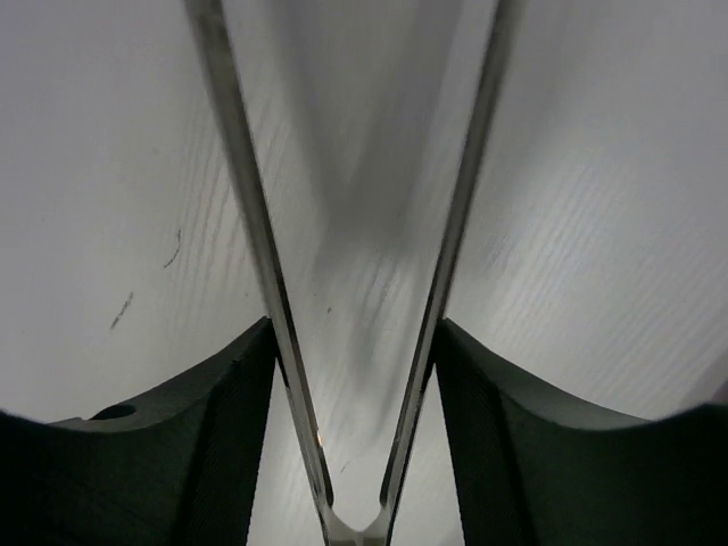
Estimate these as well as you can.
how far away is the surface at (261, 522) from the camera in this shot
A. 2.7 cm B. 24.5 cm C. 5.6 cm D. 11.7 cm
B.

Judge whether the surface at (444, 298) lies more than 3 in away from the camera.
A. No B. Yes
B.

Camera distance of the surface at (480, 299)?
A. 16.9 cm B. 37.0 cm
A.

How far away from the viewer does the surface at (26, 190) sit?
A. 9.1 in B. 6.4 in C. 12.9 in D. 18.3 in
B.

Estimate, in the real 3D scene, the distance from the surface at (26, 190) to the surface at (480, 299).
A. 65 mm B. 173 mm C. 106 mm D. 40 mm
B.

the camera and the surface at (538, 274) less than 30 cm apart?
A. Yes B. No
A.

